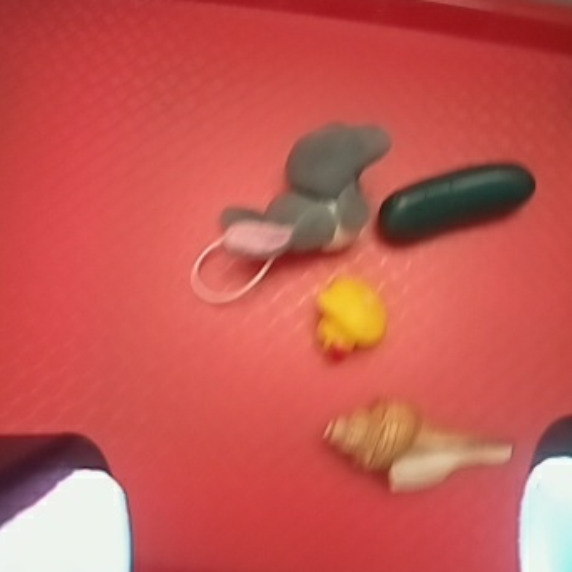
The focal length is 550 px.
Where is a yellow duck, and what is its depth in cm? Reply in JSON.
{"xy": [352, 323], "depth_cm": 25.3}
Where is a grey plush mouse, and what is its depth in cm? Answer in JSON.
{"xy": [321, 213], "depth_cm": 25.3}
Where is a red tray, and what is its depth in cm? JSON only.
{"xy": [77, 97], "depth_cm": 29.8}
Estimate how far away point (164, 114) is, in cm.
29.5
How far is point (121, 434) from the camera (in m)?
0.264
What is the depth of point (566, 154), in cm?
28.6
